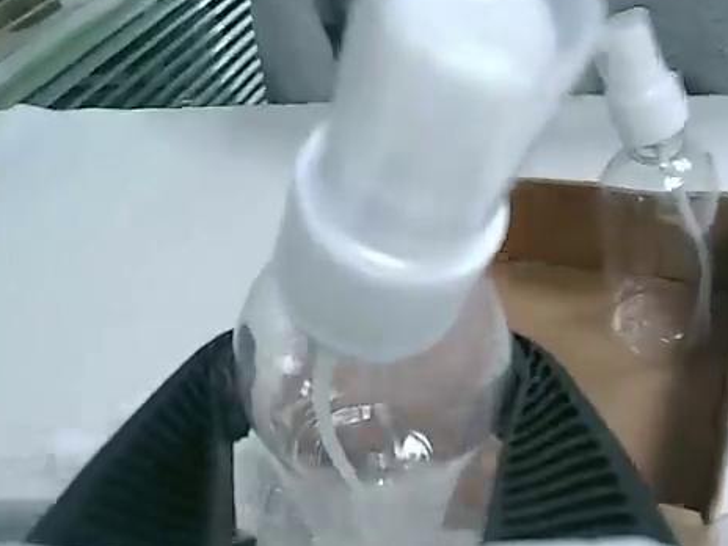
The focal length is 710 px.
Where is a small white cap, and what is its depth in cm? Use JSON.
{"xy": [645, 94], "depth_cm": 24.5}
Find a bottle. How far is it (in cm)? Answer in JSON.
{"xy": [659, 182], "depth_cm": 25.8}
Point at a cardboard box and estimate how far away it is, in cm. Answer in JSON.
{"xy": [673, 410], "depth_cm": 29.4}
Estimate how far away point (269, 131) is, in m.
0.562
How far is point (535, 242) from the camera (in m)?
0.365
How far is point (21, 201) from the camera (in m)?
0.576
